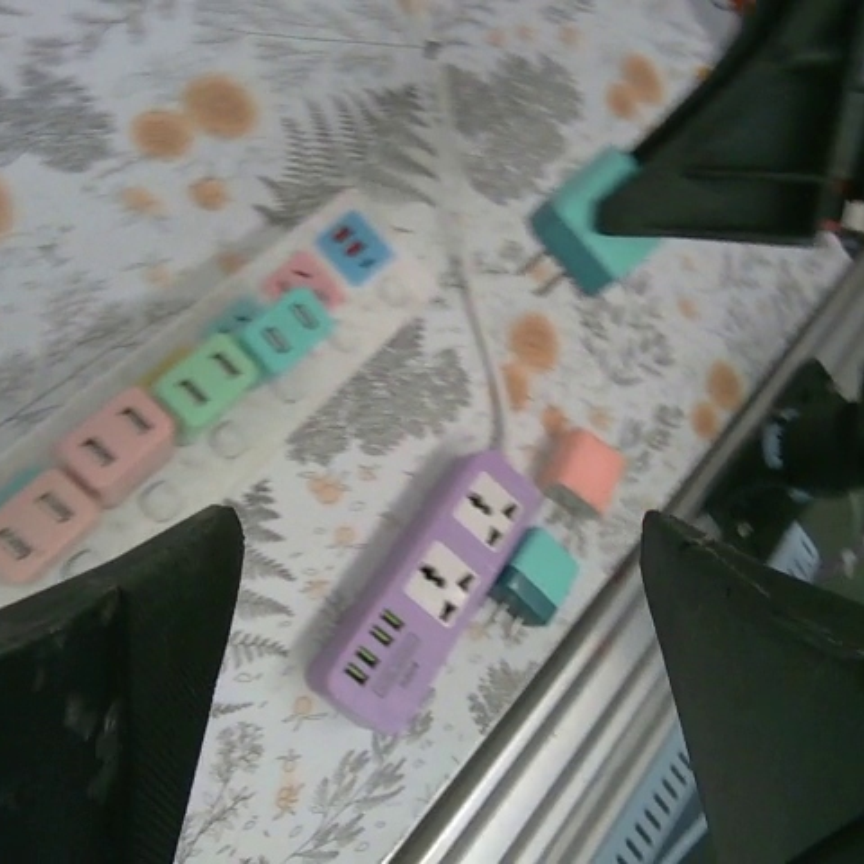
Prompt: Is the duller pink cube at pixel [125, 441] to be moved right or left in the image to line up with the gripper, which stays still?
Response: Right

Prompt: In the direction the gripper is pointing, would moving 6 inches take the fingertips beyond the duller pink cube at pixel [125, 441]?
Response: Yes

